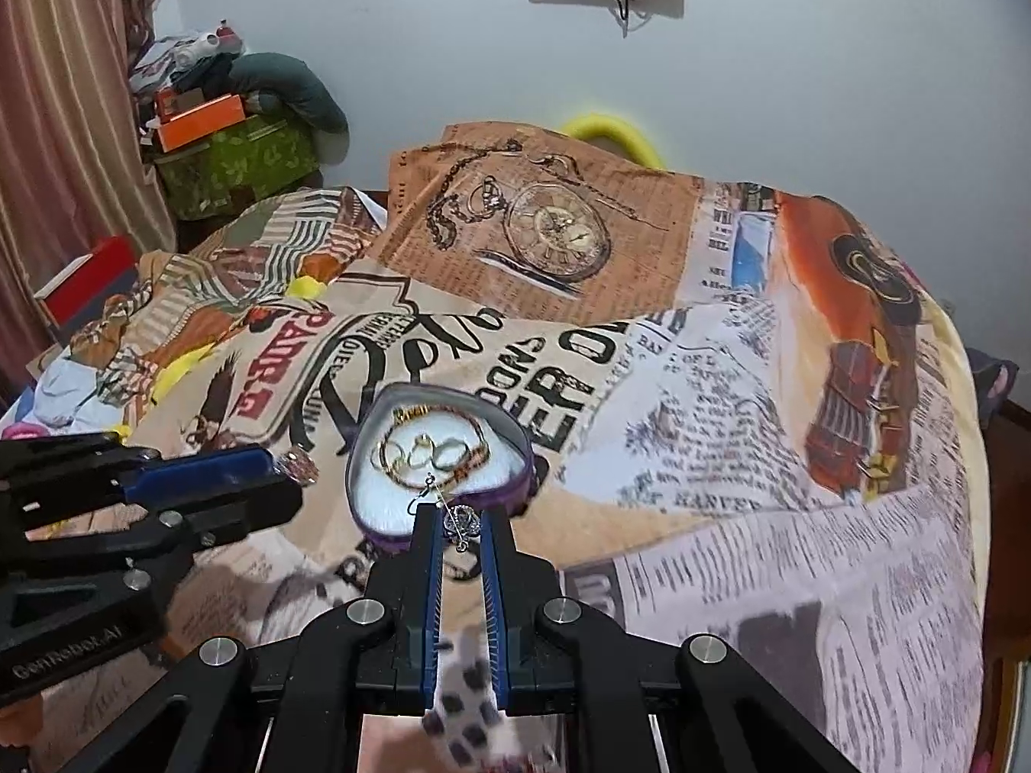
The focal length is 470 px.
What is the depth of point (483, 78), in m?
1.147
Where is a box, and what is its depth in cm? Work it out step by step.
Position in the image: (365, 510)
Opposite edges: (344, 483), (522, 428)
Apparent size = √((522 - 344)² + (483 - 428)²) = 186 px
True size ≈ 10.1 cm
Distance from the camera = focal length · true size / apparent size = 470 · 10.1 / 186 = 25.5 cm
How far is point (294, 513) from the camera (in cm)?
15.4
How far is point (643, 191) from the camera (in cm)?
57.9
